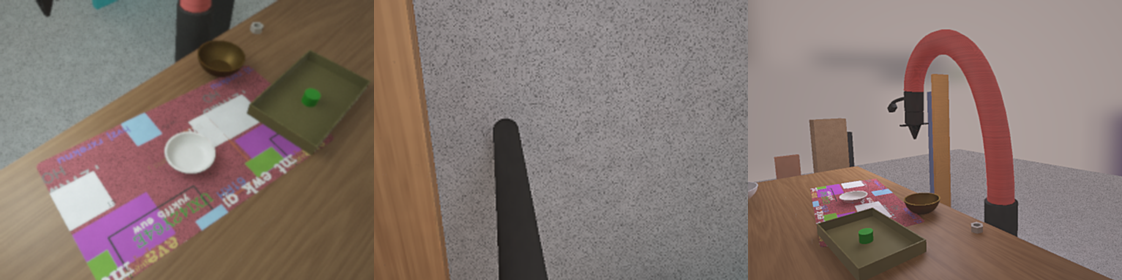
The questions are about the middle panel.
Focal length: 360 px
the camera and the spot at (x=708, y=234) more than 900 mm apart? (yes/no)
Yes
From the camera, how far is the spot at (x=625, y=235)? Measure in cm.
Approximately 154.6 cm.
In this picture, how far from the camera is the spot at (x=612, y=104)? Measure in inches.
It's about 50.6 in away.
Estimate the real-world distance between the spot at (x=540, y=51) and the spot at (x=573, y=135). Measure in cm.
It comes to 30.6 cm.
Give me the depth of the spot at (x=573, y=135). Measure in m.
About 1.305 m from the camera.
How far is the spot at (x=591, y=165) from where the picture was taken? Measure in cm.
Roughly 136.9 cm.
